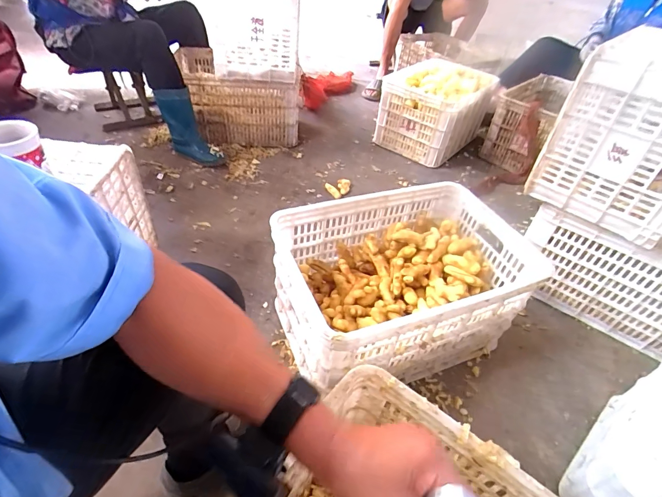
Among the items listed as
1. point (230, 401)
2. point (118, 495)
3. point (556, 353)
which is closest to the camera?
point (230, 401)

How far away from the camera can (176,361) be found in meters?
0.30

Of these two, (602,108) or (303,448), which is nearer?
(303,448)

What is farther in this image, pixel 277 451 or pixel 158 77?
pixel 158 77

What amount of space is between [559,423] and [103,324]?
908 mm

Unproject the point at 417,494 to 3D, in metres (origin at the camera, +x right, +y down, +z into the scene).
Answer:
(0.062, 0.175, 0.256)

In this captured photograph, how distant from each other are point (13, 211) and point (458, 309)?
0.61m

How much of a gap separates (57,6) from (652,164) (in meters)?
1.74

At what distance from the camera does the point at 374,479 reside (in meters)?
0.26

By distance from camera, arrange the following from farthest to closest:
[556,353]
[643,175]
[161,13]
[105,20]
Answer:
1. [161,13]
2. [105,20]
3. [556,353]
4. [643,175]

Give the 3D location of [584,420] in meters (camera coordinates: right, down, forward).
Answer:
(0.562, 0.381, 0.796)

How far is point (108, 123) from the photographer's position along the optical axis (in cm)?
162.5

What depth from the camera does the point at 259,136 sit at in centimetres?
154.0

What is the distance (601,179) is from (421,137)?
818mm

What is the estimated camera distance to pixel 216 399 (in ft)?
0.97

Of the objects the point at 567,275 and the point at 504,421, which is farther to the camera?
the point at 567,275

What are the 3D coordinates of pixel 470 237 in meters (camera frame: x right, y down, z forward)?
(0.360, -0.029, 0.926)

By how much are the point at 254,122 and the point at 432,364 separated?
1.18m

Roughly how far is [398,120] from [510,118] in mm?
470

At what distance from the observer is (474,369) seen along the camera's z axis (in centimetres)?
86.8

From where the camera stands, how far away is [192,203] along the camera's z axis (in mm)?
1259

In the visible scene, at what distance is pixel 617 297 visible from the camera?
3.003ft

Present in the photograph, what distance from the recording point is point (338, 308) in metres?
0.84
